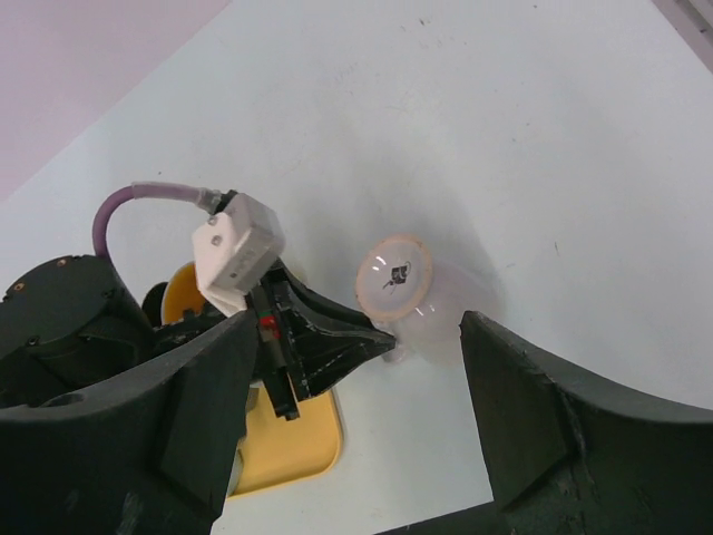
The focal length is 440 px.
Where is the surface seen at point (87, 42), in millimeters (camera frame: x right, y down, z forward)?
(-393, -327, 617)

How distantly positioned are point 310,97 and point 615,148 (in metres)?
0.331

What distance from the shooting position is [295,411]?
300mm

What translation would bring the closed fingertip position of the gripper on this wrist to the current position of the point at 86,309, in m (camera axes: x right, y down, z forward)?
(-0.135, 0.002, 0.064)

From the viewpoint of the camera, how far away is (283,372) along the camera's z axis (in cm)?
29.1

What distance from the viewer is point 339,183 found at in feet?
1.566

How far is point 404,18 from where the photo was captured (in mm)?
475

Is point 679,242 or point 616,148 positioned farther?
point 616,148

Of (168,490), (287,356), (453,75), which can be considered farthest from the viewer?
(453,75)

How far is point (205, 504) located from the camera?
4.01 inches

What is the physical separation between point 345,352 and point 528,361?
231mm

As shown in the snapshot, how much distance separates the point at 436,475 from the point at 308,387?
15.9 cm

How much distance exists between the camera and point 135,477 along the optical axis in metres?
0.071

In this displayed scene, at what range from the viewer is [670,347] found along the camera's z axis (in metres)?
0.321

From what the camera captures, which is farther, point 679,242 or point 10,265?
point 10,265

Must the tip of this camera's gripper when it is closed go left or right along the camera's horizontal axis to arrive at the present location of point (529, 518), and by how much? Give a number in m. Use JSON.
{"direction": "right", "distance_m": 0.037}

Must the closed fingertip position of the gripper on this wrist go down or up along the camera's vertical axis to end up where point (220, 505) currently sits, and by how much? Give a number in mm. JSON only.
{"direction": "down", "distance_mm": 44}

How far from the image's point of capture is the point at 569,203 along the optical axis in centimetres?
36.9

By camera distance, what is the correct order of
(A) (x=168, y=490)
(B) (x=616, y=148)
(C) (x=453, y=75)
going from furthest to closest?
(C) (x=453, y=75) → (B) (x=616, y=148) → (A) (x=168, y=490)

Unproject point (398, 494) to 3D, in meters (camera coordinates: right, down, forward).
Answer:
(0.033, 0.203, 0.393)

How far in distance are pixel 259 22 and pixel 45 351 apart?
525mm

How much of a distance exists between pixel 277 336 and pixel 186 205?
0.385 metres

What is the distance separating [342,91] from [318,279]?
216 mm

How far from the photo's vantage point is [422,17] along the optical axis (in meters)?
0.465

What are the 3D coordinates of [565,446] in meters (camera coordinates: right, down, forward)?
(0.035, 0.030, 0.074)

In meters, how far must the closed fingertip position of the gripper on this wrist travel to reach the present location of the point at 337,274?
0.311

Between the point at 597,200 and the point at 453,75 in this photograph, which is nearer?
the point at 597,200
